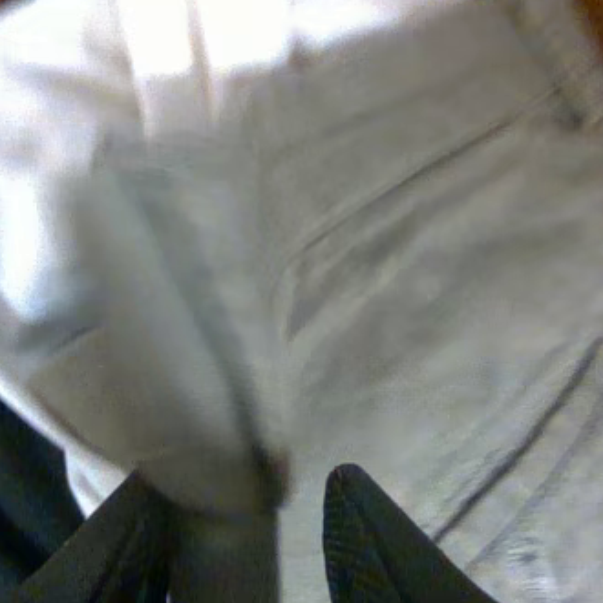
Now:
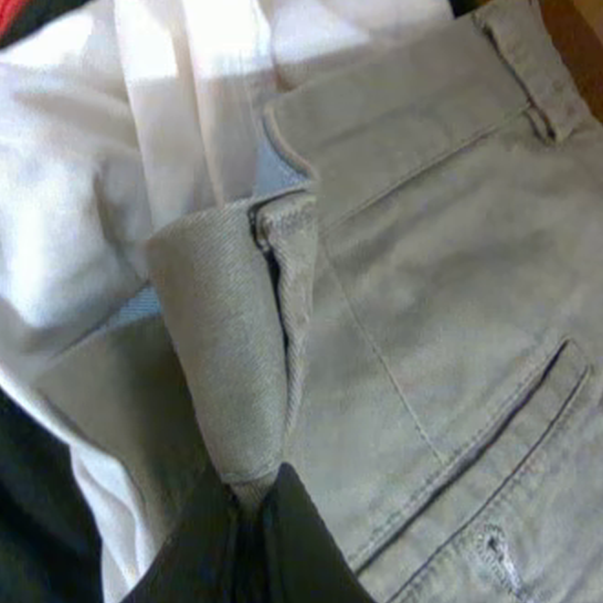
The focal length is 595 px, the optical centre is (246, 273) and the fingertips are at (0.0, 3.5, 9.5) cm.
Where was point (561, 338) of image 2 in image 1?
[594, 336]
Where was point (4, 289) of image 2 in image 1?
out of view
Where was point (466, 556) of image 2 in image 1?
[501, 572]
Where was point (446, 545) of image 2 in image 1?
[479, 560]
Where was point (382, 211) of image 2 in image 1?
[400, 198]
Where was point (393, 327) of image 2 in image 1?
[415, 325]
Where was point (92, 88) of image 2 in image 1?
[91, 58]
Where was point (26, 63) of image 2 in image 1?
[18, 32]
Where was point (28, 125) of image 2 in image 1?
[20, 100]
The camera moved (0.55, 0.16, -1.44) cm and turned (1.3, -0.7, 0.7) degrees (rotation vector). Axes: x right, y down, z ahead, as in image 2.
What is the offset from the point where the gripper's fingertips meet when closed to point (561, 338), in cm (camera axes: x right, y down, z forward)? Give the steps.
In image 1: (594, 336)
Lens distortion: small
With the camera's turn undone = (594, 336) rotated by (-1.3, 0.7, -0.7) degrees = (606, 346)
Shift in x = 606 - 561 = 45 px
Pixels from centre = 606 - 246 = 360 px
Depth = (focal length * move right - pixels from centre * move ahead) / shift = (595 * 0.55 - 360 * (-1.44)) / 45 = (327.25 - (-518.4)) / 45 = 845.65 / 45 = 18.8 cm
Right of the camera = (x - centre x) * depth / focal length = (561 - 246) * 18.8 / 595 = 10.0 cm
Down from the camera = (y - centre y) * depth / focal length = (338 - 273) * 18.8 / 595 = 2.1 cm
Offset = (right, down, depth) - fingertips = (10.0, 2.1, 18.8) - (0.0, 3.5, 9.5) = (10.0, -1.4, 9.3) cm
Between the fingers? no
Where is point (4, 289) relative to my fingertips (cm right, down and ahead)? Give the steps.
In image 1: out of view, so can't triangulate
Depth ~ 14.4 cm
Right of the camera = (x - centre x) * depth / focal length = (4 - 246) * 14.4 / 595 = -5.9 cm
Down from the camera = (y - centre y) * depth / focal length = (289 - 273) * 14.4 / 595 = 0.4 cm
Offset = (right, down, depth) - fingertips = (-5.9, 0.4, 14.4) - (0.0, 3.5, 9.5) = (-5.9, -3.1, 4.9) cm
Between the fingers? no
